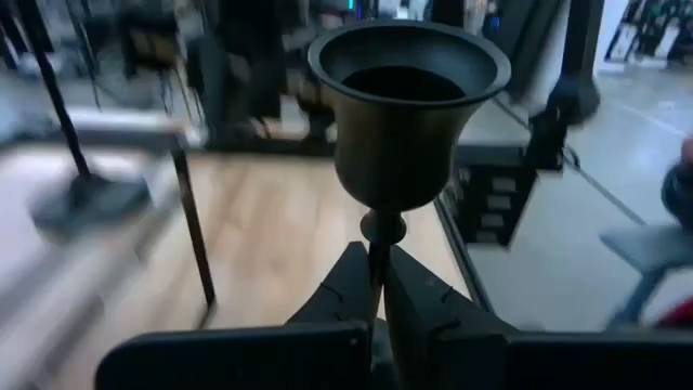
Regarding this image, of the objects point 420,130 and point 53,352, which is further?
point 53,352

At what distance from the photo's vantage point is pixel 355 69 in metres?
0.089

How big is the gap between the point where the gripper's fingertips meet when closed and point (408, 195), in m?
0.032

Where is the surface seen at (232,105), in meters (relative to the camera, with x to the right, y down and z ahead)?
(-0.092, -0.073, 0.274)

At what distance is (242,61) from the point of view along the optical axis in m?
0.276

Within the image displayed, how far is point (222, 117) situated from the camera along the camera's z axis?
10.49 inches

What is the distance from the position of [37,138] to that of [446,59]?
0.779 meters

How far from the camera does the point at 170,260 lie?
393mm

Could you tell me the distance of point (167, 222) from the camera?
0.450 meters

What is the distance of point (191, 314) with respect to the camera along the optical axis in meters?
0.336

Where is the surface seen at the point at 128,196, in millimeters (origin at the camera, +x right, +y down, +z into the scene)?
(-282, -3, 444)

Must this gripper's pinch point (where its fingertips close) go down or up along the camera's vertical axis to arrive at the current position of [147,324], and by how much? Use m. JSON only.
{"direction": "down", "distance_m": 0.097}

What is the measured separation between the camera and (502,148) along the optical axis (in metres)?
0.768

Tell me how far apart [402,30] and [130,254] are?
1.364ft

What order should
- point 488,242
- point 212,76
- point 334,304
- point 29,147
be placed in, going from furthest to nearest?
point 488,242
point 29,147
point 212,76
point 334,304

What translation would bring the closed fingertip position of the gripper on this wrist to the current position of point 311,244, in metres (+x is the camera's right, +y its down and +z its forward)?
(-0.058, 0.038, 0.333)

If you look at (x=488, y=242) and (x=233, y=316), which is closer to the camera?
(x=233, y=316)

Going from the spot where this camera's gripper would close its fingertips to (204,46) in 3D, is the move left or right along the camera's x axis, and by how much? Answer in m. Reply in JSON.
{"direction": "left", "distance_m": 0.120}

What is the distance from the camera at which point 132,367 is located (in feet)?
0.121

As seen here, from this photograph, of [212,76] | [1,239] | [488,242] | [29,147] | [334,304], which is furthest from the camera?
[488,242]

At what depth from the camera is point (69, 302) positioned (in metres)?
0.332

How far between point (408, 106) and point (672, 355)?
0.172ft

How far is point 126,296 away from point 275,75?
262 mm

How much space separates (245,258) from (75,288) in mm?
166

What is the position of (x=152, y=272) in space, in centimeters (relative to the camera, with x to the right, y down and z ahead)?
(-21.3, 7.9, 37.6)

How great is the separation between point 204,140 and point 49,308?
0.405m

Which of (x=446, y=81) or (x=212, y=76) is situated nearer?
(x=446, y=81)
